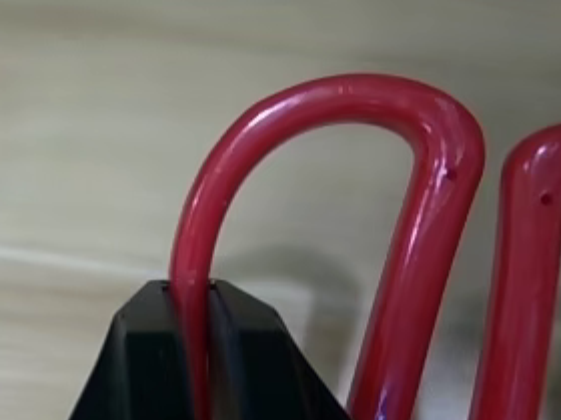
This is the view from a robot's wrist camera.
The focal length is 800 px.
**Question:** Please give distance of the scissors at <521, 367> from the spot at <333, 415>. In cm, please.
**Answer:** 3.9 cm.

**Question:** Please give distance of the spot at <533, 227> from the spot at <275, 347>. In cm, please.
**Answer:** 4.4 cm.

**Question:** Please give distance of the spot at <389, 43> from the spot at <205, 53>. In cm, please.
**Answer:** 5.0 cm.

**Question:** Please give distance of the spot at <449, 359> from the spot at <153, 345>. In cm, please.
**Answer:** 10.6 cm.

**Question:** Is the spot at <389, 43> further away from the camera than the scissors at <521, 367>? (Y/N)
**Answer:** Y.

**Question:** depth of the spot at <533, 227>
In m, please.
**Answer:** 0.124 m.

